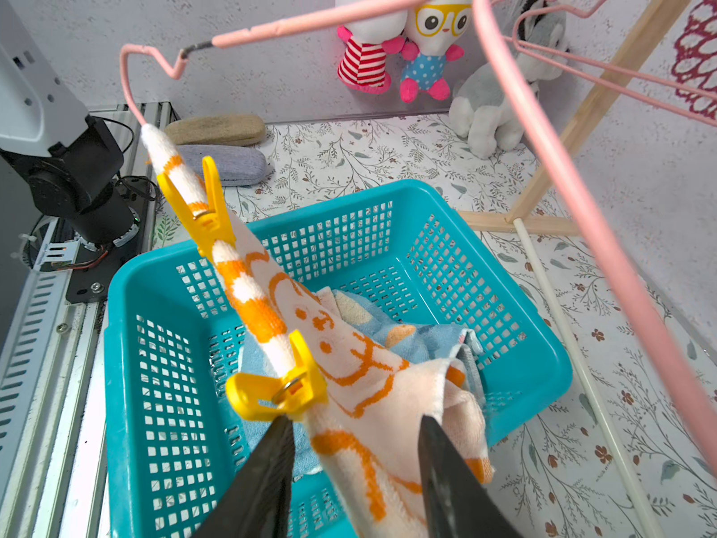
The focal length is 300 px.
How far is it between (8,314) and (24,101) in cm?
24.1

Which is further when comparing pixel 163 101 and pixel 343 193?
pixel 163 101

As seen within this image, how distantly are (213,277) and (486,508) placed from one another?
319 millimetres

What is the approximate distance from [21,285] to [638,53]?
0.73 m

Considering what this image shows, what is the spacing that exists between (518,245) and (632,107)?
0.28m

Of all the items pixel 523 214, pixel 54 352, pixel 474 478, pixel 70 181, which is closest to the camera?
pixel 474 478

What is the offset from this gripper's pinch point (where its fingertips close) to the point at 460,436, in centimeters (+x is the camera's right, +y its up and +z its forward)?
(7.6, -6.6, 12.8)

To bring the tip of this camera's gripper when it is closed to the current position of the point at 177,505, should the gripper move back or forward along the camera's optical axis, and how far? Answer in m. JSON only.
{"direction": "forward", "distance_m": 0.124}

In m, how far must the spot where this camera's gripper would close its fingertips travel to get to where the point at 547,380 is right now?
0.24

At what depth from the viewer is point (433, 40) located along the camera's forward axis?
55.3cm

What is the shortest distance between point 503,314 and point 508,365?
1.96 inches

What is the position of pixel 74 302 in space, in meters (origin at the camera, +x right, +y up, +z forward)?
(-0.336, -0.037, 0.351)

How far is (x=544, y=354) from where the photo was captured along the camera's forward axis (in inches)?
11.07

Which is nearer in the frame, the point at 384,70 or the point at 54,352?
the point at 54,352

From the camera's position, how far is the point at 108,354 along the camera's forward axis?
23.2cm

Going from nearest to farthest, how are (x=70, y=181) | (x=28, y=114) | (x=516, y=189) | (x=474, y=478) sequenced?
1. (x=474, y=478)
2. (x=28, y=114)
3. (x=70, y=181)
4. (x=516, y=189)

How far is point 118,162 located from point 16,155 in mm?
78

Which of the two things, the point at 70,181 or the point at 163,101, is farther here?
the point at 163,101

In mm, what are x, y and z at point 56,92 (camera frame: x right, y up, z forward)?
(-272, 148, 264)

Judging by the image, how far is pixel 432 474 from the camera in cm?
7.8

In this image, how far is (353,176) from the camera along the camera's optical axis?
1.756 feet

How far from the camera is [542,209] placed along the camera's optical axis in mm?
540

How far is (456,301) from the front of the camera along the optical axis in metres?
0.36

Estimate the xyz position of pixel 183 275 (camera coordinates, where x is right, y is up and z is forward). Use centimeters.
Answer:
(-17.8, -0.5, 30.3)

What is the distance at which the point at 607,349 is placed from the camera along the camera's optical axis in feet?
1.33

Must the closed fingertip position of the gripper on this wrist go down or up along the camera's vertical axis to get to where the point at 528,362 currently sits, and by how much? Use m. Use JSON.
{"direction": "down", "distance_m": 0.035}

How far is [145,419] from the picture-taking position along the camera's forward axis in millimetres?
227
